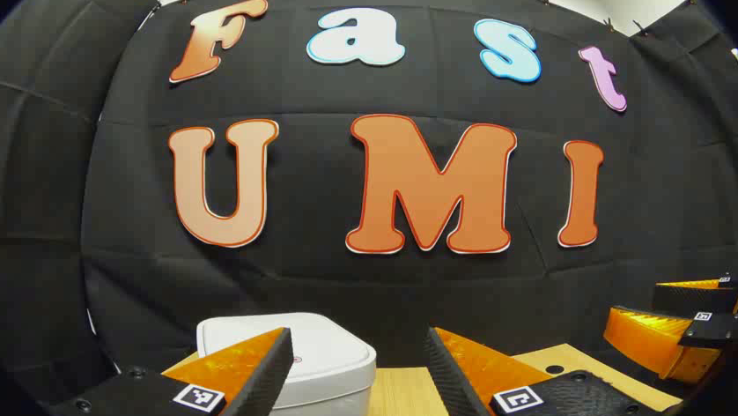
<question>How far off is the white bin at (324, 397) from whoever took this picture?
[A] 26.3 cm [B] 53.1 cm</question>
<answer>A</answer>
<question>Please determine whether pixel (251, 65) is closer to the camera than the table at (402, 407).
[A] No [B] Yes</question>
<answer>A</answer>
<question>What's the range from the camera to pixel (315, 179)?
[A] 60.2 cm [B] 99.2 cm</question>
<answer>A</answer>
